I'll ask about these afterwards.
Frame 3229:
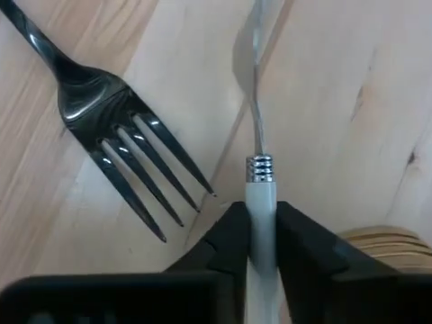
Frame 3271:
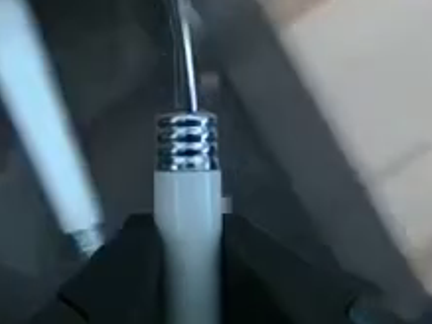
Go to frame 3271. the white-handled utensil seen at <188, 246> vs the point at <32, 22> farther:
the point at <32, 22>
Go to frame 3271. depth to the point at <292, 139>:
9.7 inches
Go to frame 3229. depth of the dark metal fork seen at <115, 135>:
3.7 inches
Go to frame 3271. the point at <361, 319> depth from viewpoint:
2.8 inches
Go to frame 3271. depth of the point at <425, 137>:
10.2 inches
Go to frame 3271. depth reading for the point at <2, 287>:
8.9 inches
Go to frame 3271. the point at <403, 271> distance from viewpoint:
10.6 inches
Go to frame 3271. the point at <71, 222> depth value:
8.4 inches
